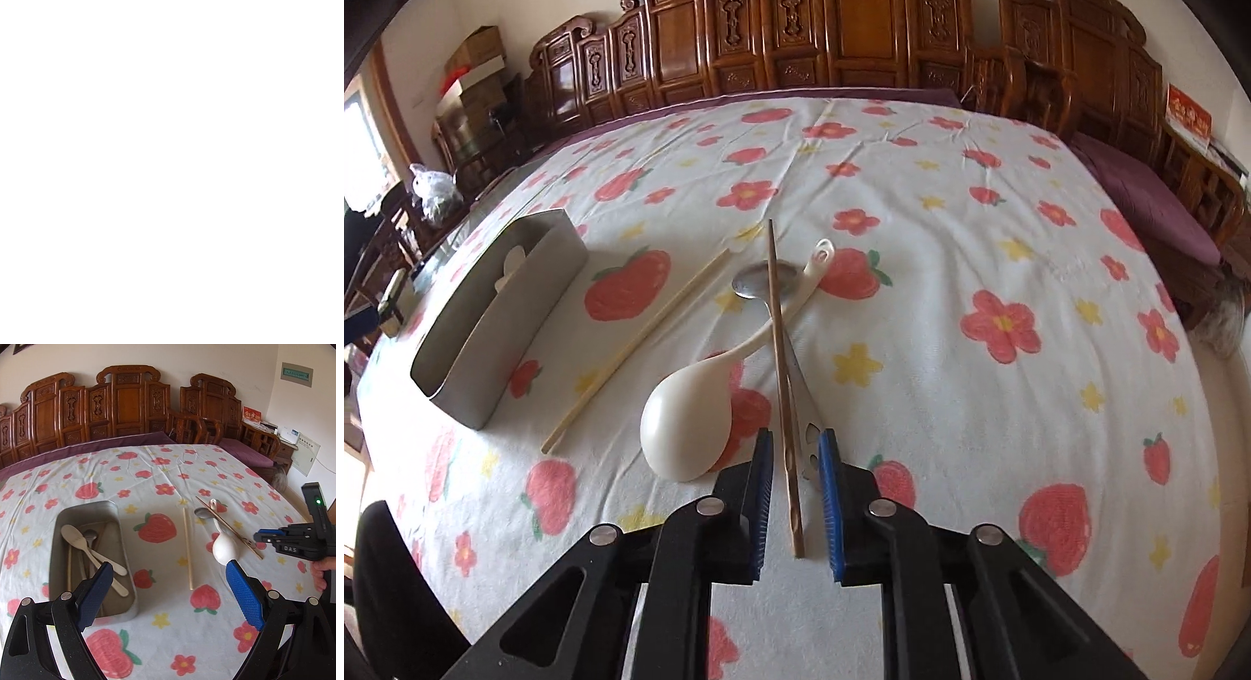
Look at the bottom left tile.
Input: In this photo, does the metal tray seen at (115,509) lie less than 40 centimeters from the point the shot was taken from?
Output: yes
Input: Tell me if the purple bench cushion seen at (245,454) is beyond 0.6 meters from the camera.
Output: yes
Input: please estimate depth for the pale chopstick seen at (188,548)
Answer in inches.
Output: roughly 11.4 inches
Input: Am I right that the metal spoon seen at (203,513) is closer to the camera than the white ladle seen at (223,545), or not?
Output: no
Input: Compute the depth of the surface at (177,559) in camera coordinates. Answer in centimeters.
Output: roughly 27.0 centimeters
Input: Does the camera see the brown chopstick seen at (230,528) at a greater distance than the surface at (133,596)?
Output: yes
